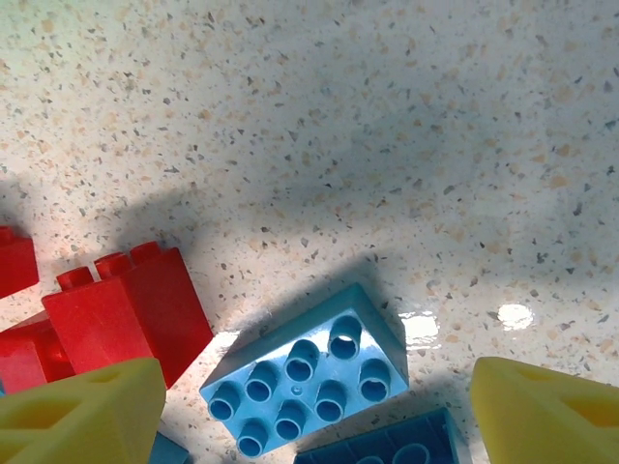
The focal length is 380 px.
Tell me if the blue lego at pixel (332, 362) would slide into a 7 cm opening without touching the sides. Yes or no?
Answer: Yes
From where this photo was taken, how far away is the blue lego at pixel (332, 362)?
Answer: Depth: 0.116 m.
